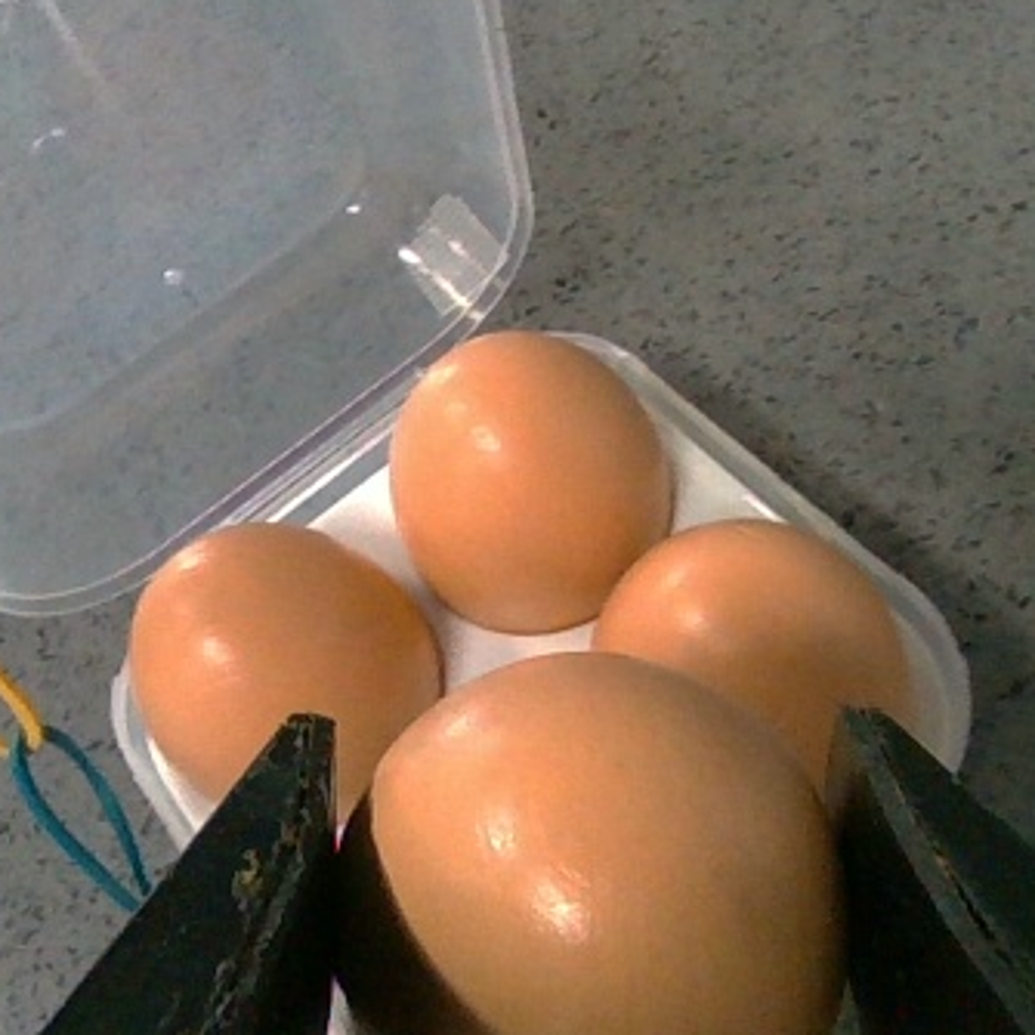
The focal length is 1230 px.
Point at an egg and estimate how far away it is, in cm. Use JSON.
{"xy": [529, 471], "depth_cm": 16.7}
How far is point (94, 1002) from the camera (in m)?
0.07
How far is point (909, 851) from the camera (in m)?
0.08
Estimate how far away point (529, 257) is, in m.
0.27
